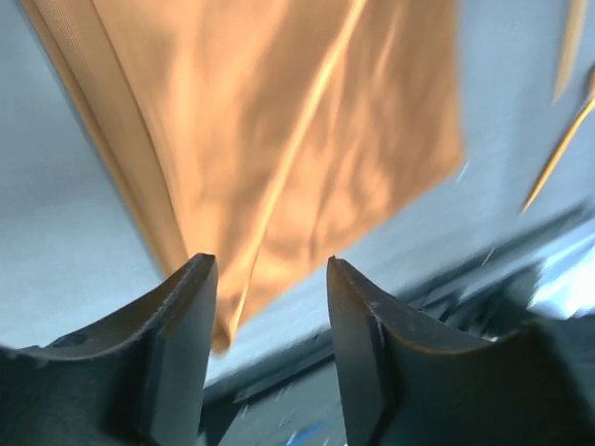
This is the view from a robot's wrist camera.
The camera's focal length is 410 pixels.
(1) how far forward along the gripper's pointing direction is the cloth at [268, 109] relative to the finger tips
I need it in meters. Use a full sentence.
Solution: Counting only the direction the gripper points, the cloth is ahead of the jaw tips by 0.10m.
